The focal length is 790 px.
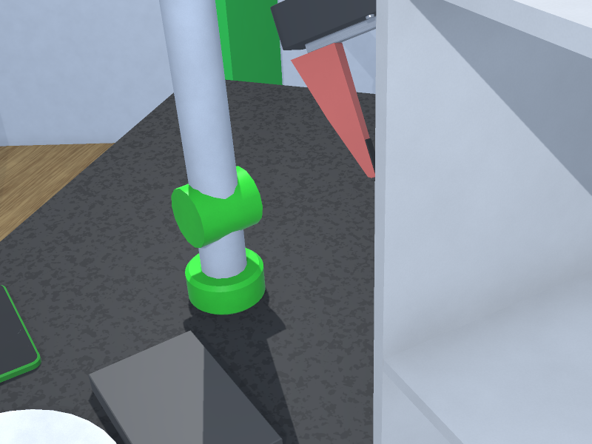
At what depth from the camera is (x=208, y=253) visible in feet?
2.444

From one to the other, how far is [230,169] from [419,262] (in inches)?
13.93

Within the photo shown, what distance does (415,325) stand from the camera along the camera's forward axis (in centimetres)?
40.0

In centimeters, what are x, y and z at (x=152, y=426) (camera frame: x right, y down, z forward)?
(-11.4, 16.2, 62.1)

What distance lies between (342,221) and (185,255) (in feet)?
0.599

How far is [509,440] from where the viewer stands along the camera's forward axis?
352 mm

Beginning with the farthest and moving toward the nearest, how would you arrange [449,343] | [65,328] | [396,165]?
[65,328]
[449,343]
[396,165]

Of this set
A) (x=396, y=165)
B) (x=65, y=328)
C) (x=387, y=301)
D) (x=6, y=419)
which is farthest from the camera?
(x=65, y=328)

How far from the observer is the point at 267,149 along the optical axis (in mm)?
1056

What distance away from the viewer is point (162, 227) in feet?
2.968

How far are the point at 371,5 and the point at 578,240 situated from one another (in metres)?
0.174

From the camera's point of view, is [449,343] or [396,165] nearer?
[396,165]

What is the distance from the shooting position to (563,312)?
0.424 m

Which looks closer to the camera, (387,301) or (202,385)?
(387,301)

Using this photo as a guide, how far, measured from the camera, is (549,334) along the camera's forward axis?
410 millimetres

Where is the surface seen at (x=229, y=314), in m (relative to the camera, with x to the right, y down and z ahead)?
(-0.064, 0.089, 0.763)

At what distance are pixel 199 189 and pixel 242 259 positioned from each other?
90 millimetres

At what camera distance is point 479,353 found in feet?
1.314

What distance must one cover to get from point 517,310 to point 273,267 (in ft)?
1.397

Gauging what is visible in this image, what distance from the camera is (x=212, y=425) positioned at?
61.9 centimetres

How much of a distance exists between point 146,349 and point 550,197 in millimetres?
414

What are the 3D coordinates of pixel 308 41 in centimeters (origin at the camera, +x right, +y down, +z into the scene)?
(0.7, -10.8, 47.1)
